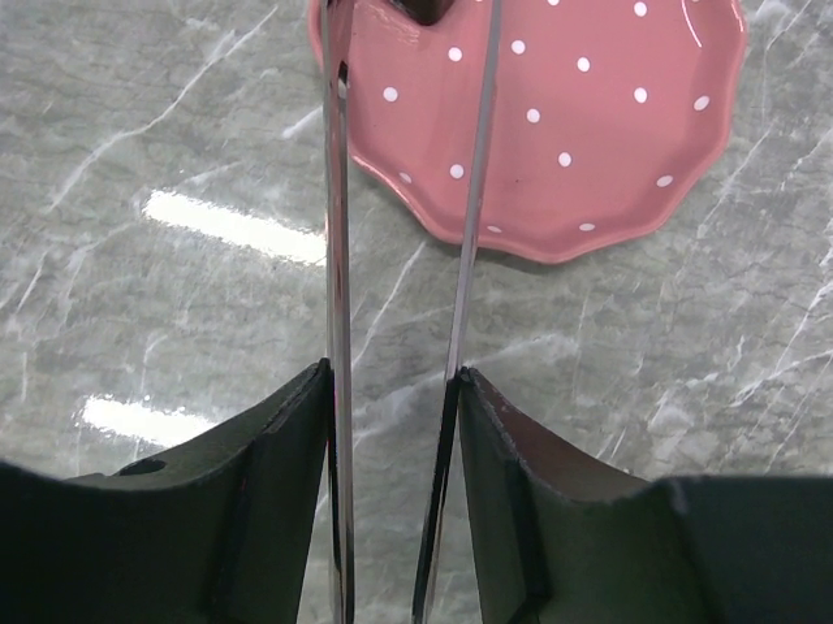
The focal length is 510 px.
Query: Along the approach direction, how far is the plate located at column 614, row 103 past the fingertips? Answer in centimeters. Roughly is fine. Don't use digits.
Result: Fifteen centimetres
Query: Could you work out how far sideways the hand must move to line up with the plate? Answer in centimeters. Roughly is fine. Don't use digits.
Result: Ten centimetres right
